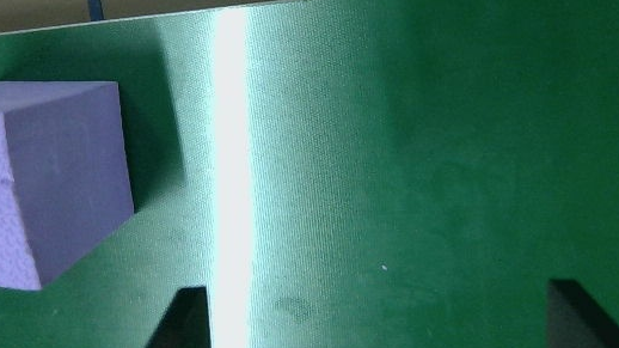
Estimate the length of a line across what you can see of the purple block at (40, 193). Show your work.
Actual size ~ 7.8 cm
Edges: (40, 81), (40, 288)
Size in pixels = 288 - 81 = 207 px
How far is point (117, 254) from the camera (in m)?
0.233
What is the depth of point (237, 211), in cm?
21.7
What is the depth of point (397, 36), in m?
0.193
